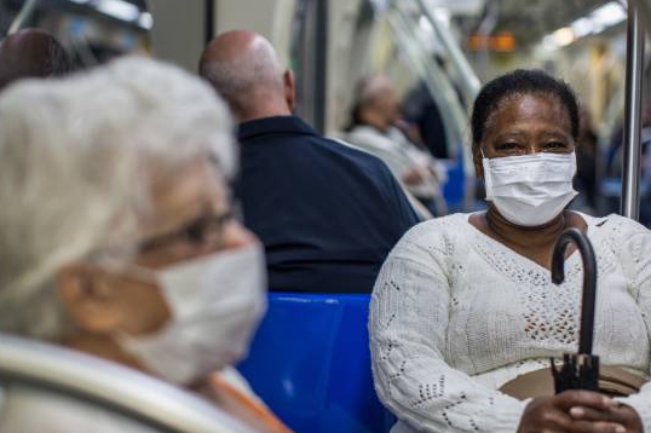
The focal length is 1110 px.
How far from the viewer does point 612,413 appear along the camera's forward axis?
1980 millimetres

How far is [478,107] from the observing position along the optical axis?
2.53 m

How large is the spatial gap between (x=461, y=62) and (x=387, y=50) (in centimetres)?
2085

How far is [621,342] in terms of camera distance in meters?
2.25

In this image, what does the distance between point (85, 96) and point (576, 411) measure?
1135 millimetres

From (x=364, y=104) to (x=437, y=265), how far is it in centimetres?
517

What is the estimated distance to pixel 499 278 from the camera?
7.55 ft

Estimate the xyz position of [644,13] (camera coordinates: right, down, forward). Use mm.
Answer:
(357, -227, 1227)

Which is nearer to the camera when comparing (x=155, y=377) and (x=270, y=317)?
(x=155, y=377)

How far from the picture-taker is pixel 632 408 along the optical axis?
2015 mm

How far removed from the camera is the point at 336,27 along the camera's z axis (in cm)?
871

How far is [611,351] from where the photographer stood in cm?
225

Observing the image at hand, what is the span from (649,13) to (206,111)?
1.67ft

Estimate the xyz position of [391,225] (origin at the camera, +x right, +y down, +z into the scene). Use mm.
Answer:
(166, 23, 2790)

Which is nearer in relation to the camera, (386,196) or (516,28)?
(386,196)

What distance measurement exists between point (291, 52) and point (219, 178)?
4.33 metres

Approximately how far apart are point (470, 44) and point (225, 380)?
2174 cm

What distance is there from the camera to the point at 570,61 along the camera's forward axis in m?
29.9

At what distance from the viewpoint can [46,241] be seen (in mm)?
1168

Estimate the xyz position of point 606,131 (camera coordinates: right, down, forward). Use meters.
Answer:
(5.20, -1.58, 20.30)

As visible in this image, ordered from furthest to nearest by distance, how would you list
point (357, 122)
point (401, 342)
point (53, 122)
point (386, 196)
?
point (357, 122)
point (386, 196)
point (401, 342)
point (53, 122)

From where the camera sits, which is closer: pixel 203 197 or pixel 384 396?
pixel 203 197

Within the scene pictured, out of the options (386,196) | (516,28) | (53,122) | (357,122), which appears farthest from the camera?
(516,28)
